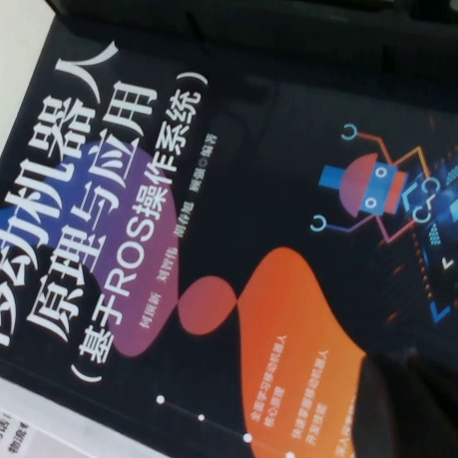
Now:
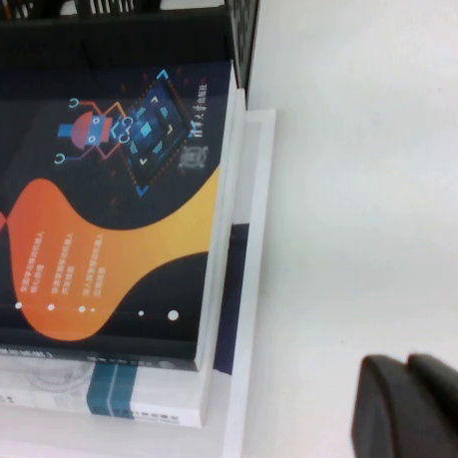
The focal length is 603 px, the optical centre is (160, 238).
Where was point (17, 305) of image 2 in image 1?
[246, 437]
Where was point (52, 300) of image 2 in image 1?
[292, 447]
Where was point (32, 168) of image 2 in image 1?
[277, 227]
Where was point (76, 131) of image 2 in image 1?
[348, 182]
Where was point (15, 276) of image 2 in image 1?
[245, 394]
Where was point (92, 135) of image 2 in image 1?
[372, 196]
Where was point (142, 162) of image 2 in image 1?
[445, 263]
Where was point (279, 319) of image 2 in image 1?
out of view
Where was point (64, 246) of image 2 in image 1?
[314, 370]
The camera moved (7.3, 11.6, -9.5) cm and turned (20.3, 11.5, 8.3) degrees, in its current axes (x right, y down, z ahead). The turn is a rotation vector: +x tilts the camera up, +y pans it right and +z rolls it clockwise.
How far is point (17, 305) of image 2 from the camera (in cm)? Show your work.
Match in image 1: (246, 437)
Lens distortion: small
Without the rotation = (246, 437) rotated by (-20.3, -11.5, -8.3) degrees = (179, 703)
Disparity in y = 703 - 305 = 398 px
Pixels from centre = 703 - 238 = 465 px
Depth = (focal length * move down - pixels from centre * move ahead) / disparity = (603 * 11.6 - 465 * (-9.5)) / 398 = (6994.8 - (-4417.5)) / 398 = 11412.3 / 398 = 28.7 cm
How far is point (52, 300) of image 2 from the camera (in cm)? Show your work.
Match in image 1: (292, 447)
Lens distortion: small
Without the rotation = (292, 447) rotated by (-20.3, -11.5, -8.3) degrees = (233, 702)
Disparity in y = 702 - 300 = 402 px
Pixels from centre = 702 - 238 = 464 px
Depth = (focal length * move down - pixels from centre * move ahead) / disparity = (603 * 11.6 - 464 * (-9.5)) / 402 = (6994.8 - (-4408)) / 402 = 11402.8 / 402 = 28.4 cm
